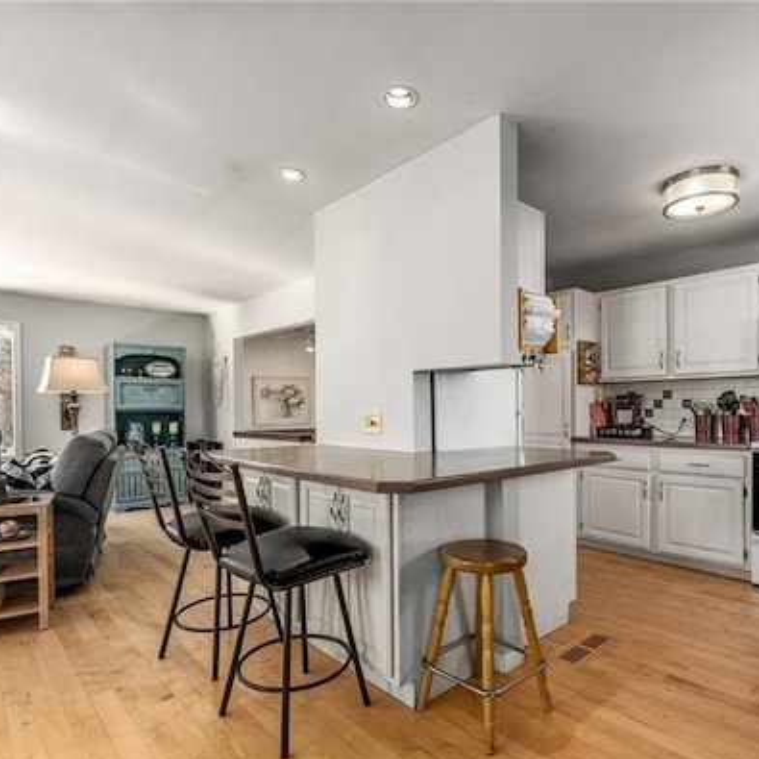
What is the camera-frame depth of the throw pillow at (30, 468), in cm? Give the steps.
Edges: (0, 468), (53, 468)
Actual size across the view ≈ 35.9 cm
Size in pixels = 53 − 0 = 53 px
Focal length ≈ 530 px
Distance = focal length × actual size / size in pixels = 530 × 35.9 / 53 = 359.0 cm
